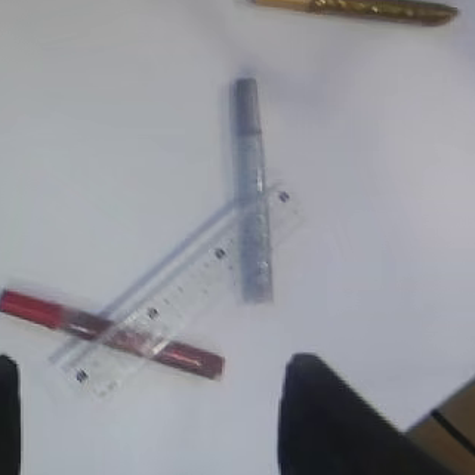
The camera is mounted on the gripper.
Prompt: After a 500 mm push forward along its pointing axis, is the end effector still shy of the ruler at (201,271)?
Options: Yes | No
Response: No

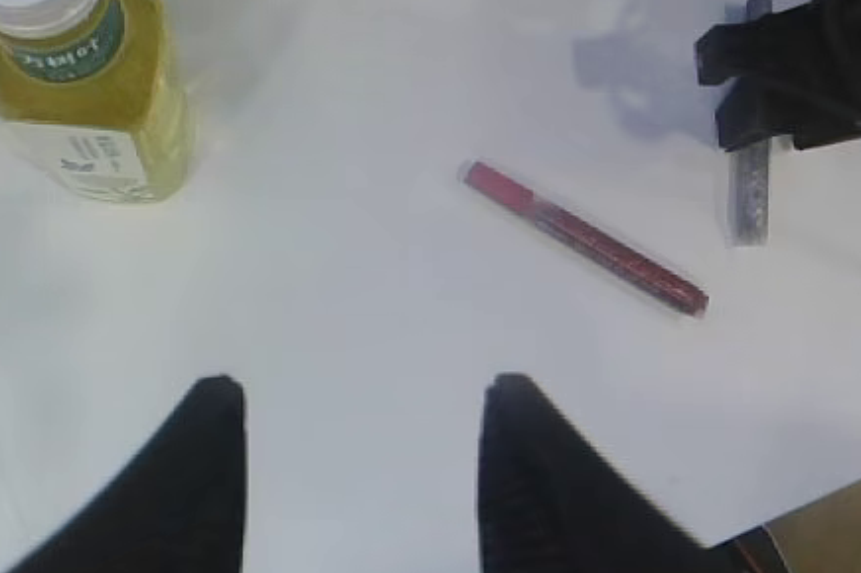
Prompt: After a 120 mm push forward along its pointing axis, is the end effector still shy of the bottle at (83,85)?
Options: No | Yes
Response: Yes

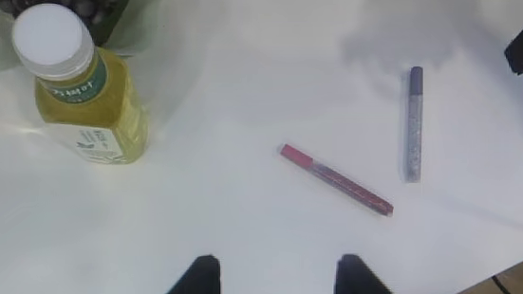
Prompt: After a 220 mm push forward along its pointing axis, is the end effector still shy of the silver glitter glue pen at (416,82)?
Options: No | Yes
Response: Yes

